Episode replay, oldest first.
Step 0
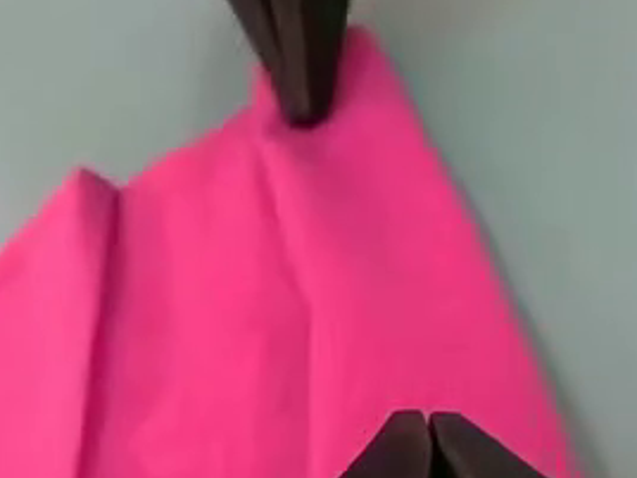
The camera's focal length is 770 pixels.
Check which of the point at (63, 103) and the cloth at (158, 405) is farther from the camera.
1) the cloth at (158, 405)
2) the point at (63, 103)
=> 2
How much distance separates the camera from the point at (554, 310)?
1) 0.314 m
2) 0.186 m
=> 2
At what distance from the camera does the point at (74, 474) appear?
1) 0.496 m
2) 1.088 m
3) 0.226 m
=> 3
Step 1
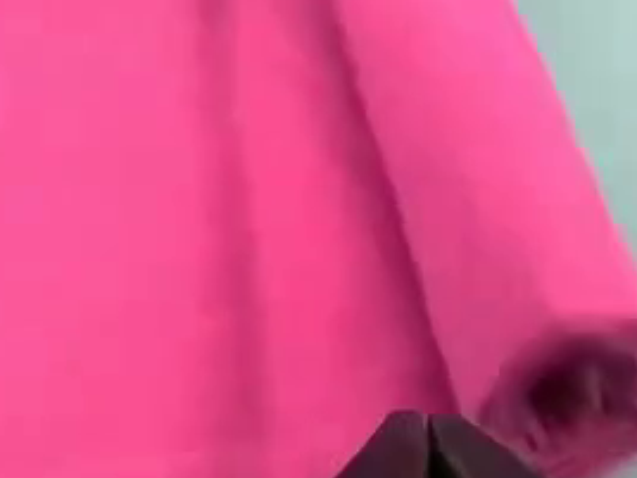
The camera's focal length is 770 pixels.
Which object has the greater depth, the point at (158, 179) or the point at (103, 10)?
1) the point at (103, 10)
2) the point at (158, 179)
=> 1
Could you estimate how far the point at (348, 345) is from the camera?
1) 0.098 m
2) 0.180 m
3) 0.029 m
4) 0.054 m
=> 2
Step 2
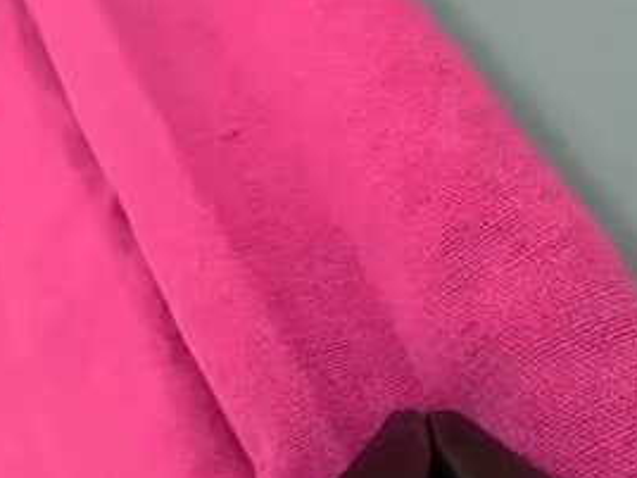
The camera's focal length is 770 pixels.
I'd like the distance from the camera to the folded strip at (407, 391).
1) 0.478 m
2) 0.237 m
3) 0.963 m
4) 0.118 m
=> 4
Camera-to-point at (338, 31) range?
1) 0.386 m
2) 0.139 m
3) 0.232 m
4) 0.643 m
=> 2
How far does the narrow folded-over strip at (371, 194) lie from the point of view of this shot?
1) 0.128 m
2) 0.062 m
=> 1
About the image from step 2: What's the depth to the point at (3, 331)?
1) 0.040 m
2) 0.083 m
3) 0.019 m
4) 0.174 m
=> 4
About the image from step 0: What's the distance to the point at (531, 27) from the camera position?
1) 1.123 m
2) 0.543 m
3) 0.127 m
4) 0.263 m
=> 4
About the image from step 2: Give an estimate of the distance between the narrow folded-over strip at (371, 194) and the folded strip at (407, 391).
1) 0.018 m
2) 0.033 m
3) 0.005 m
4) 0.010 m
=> 2
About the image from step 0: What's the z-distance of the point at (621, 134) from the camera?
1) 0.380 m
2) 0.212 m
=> 2
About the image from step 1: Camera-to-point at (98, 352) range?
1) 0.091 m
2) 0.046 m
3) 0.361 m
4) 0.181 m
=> 4
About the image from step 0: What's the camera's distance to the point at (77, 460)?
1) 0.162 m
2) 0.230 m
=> 2
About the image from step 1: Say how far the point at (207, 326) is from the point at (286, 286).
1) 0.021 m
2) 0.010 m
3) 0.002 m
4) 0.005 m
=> 1
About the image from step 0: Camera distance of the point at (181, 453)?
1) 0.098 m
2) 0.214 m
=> 2
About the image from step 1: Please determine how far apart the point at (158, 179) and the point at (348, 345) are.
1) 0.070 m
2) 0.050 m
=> 1
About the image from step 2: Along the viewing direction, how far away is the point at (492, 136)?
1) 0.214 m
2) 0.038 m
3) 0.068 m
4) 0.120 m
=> 4
